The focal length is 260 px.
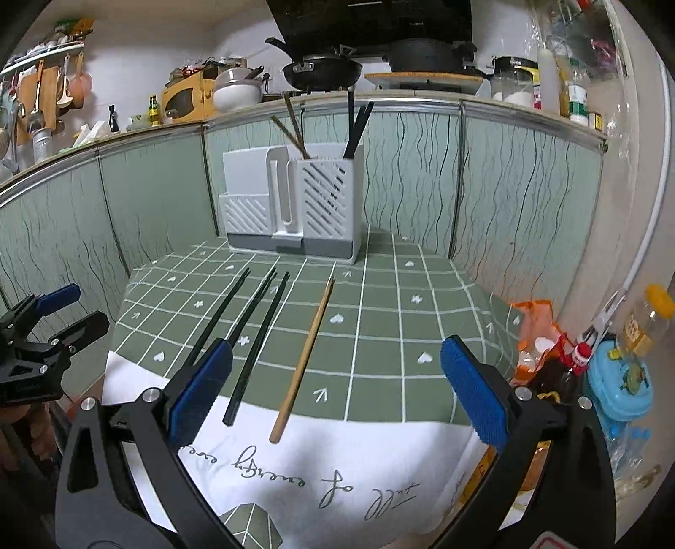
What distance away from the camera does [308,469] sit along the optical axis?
147 mm

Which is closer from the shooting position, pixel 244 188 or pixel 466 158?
pixel 244 188

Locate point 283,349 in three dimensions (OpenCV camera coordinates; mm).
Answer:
(-53, 82, 258)

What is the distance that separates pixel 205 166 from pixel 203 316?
0.830m

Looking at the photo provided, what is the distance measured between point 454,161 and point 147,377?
0.736 metres

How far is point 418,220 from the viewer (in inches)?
27.03

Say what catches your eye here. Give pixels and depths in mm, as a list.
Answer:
- holder (295, 203): 392 mm

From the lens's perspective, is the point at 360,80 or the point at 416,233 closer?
the point at 416,233

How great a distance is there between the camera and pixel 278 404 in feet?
0.667

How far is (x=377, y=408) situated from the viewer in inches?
7.77

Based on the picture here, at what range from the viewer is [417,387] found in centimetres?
21.2

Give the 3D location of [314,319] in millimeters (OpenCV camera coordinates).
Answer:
(-24, 57, 297)

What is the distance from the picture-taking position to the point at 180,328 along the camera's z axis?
281 mm

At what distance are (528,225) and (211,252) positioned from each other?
2.515 ft

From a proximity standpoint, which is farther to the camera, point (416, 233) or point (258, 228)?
point (416, 233)

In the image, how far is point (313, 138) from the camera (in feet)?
2.266

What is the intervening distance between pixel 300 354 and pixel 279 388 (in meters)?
0.045

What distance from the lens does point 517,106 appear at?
424 millimetres
